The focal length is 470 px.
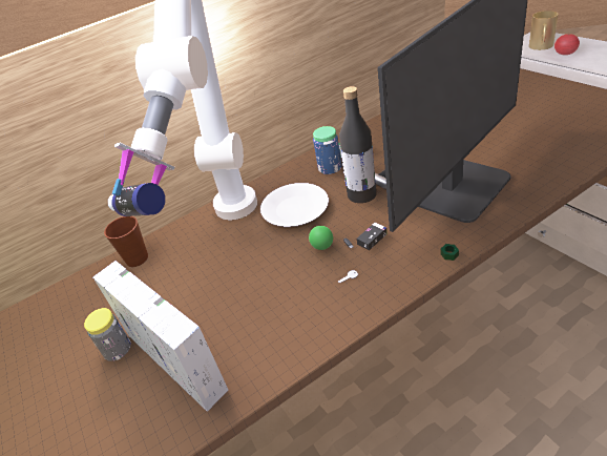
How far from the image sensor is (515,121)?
1.40 metres

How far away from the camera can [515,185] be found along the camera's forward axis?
1193 mm

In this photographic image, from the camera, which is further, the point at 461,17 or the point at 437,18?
the point at 437,18

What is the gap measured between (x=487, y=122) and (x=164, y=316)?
896 mm

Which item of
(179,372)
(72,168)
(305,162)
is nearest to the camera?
(179,372)

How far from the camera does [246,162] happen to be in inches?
62.51

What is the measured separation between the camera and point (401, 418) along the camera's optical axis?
1534 millimetres

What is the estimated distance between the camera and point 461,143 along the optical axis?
111.7 cm

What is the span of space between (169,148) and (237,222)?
0.35 meters

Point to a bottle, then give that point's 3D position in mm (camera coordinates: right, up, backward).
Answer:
[357,151], at (127, 182, -1131)

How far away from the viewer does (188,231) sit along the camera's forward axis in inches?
49.57

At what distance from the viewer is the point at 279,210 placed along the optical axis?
1.26 metres

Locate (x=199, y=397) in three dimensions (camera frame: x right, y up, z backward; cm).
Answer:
(-18.4, -29.7, -83.5)

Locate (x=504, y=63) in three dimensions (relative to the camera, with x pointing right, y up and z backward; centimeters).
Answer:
(47.6, 39.2, -114.8)

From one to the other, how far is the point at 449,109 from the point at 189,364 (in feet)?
2.37

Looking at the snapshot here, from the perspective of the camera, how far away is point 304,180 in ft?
4.44

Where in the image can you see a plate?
(294, 204)

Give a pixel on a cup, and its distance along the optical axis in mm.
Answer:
(129, 242), 1125 mm

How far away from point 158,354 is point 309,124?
3.393ft

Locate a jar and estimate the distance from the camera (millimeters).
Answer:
(107,334), 920 millimeters

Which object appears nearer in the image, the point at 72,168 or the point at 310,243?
the point at 310,243
